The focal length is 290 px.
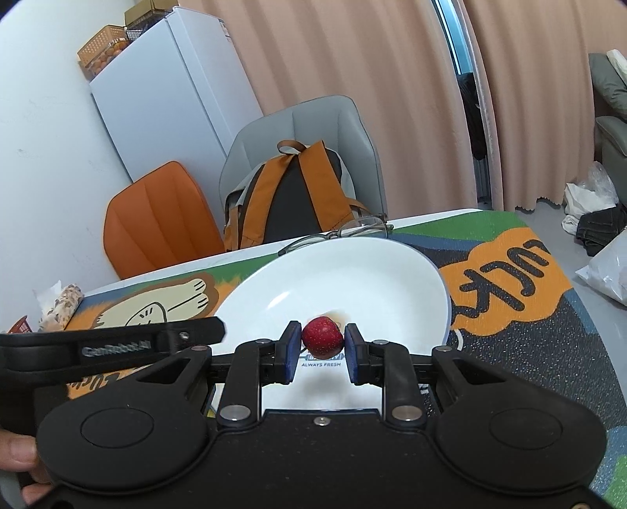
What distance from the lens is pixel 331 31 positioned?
1.015m

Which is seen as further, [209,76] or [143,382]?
[209,76]

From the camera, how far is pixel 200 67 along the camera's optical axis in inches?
30.67

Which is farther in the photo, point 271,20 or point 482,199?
point 482,199

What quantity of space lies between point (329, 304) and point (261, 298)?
0.067 meters

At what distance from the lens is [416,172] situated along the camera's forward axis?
53.05 inches

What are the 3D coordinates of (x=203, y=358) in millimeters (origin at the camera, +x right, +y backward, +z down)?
(-38, -84, 32)

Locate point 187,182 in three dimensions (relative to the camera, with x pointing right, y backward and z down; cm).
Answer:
(-47.3, -92.8, -26.7)

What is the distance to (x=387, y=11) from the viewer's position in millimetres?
915

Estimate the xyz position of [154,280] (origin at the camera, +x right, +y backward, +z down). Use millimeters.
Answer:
(-312, -480, 42)

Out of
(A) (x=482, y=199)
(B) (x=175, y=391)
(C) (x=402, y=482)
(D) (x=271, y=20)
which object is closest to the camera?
(C) (x=402, y=482)

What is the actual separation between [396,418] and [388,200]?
146.6 centimetres

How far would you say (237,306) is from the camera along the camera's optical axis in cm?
27.1

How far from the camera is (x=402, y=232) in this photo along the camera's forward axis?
34.0cm

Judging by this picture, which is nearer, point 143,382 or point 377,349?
point 143,382

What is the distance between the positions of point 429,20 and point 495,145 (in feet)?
2.231

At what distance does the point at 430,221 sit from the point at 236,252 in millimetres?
290

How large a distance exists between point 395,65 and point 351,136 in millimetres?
786

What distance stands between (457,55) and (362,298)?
4.800ft

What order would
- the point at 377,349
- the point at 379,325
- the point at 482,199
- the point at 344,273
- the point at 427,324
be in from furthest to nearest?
the point at 482,199 > the point at 344,273 > the point at 379,325 > the point at 427,324 > the point at 377,349

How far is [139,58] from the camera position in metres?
0.734

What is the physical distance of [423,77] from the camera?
3.545 ft

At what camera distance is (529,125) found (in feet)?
3.511
